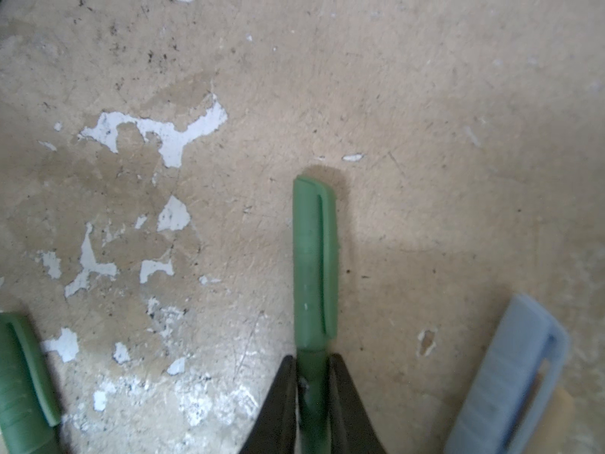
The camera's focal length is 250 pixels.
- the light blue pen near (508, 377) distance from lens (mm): 78
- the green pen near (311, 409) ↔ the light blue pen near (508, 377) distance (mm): 63
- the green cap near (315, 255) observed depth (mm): 89
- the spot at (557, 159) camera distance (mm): 88
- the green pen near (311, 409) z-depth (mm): 86
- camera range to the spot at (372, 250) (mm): 97
